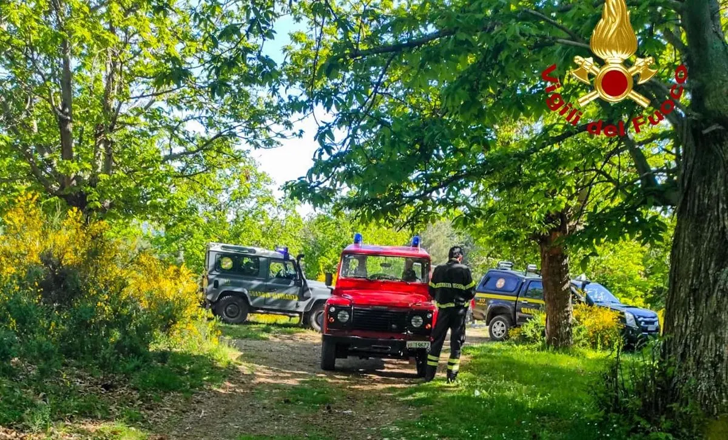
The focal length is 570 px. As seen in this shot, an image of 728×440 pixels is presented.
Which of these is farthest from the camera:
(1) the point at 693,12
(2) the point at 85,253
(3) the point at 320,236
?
(3) the point at 320,236

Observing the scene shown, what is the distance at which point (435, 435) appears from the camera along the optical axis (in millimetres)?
6270

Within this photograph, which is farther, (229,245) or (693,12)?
(229,245)

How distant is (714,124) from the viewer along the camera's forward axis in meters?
5.54

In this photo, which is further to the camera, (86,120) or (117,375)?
(86,120)

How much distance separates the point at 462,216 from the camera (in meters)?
7.81

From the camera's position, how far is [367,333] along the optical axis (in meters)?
10.2

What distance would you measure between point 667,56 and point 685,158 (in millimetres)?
4276

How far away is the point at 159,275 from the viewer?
10.2 metres

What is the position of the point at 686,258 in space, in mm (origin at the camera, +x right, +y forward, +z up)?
(3281, 5801, -389)

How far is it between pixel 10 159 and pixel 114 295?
7938mm

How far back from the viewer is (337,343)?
34.3 feet

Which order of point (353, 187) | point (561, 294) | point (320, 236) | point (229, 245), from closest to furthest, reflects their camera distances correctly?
point (353, 187) → point (561, 294) → point (229, 245) → point (320, 236)

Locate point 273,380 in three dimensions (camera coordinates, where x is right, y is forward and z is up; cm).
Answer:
(-157, 987, -278)

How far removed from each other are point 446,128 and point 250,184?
1612cm

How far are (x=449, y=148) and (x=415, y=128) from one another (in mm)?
667

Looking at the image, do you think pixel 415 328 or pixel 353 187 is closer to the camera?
pixel 353 187

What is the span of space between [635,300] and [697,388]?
26690 mm

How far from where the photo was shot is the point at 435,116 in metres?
7.40

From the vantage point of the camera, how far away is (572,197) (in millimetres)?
9484

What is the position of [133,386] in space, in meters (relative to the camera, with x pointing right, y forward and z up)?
(-3.01, 7.45, -2.17)

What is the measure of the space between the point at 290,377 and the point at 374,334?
1704mm

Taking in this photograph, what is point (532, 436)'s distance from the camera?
6113 millimetres
